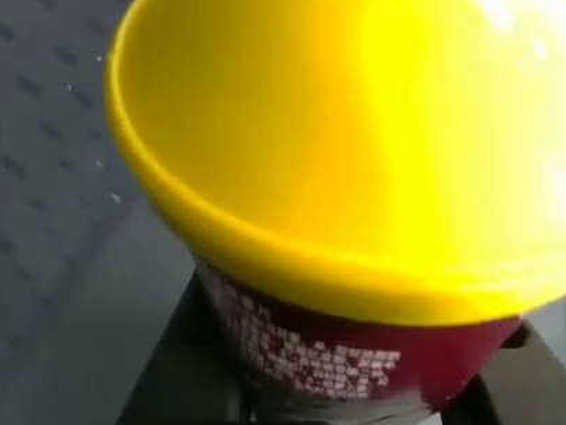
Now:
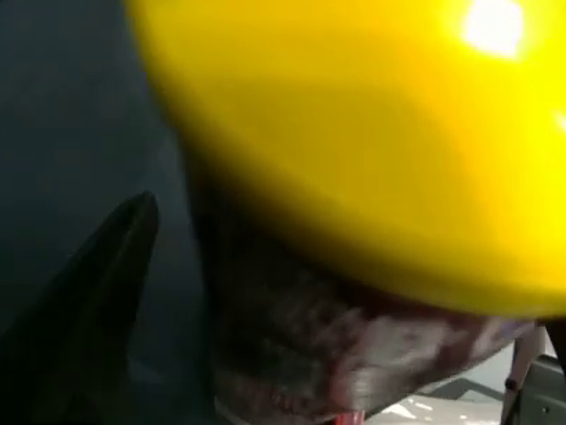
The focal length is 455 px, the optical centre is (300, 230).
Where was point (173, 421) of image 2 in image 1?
out of view
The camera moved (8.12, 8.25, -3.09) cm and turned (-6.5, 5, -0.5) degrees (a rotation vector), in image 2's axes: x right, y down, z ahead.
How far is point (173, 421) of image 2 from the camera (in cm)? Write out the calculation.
Same point in image 1: out of view, so can't triangulate
Depth by eye ≈ 21.0 cm
